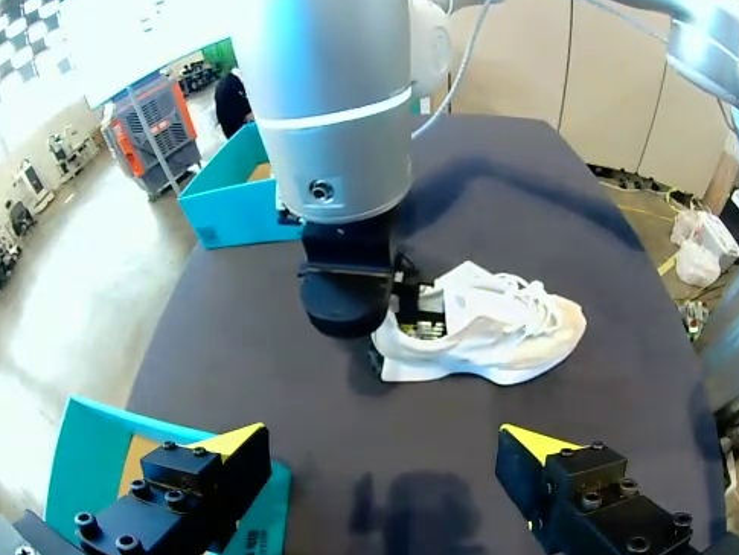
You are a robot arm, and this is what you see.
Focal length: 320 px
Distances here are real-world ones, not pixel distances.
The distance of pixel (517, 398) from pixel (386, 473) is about 185 mm.
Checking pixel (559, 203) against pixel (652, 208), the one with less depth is pixel (559, 203).
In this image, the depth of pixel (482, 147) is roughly 802 mm.
